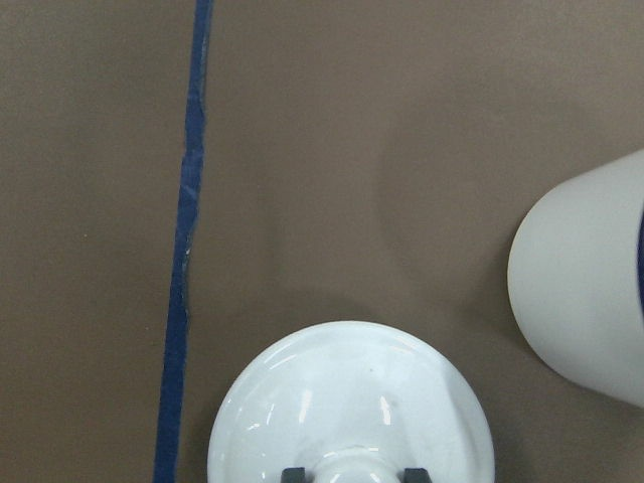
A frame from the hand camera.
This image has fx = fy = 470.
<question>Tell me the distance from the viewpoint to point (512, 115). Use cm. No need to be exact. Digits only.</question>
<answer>22</answer>
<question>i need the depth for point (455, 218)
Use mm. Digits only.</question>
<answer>214</answer>
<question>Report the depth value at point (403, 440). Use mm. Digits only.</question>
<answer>175</answer>
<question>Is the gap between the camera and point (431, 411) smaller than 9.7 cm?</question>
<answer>no</answer>
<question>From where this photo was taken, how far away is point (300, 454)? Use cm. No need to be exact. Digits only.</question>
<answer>17</answer>
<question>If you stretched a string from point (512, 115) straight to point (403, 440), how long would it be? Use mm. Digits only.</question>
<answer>153</answer>
